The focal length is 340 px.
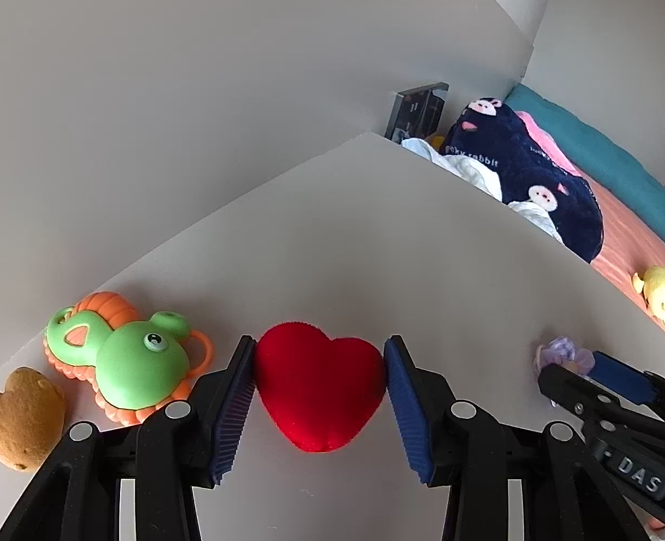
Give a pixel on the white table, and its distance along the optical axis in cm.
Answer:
(403, 249), 21.3 cm

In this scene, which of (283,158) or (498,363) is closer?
(498,363)

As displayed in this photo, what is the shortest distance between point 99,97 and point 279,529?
185mm

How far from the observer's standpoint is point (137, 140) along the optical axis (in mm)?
128

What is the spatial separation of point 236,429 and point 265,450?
0.044 meters

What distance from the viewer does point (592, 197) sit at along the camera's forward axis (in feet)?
1.347

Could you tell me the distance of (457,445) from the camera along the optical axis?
0.226ft

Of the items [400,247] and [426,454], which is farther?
[400,247]

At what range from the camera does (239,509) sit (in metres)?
0.101

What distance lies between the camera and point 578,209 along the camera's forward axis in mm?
388

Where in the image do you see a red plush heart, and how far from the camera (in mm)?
[321,388], 99 mm

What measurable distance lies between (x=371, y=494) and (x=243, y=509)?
0.052 meters

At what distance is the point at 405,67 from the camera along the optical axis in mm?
306

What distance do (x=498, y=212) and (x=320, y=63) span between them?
0.644ft

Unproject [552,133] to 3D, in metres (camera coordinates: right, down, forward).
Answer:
(1.114, -0.688, 1.323)

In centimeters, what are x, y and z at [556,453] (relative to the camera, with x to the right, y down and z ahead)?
(5.2, 4.2, 5.6)

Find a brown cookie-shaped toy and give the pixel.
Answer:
(21,416)

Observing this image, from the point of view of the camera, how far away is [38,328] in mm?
119

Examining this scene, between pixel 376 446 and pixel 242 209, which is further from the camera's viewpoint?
pixel 242 209

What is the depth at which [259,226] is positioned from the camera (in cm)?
20.1
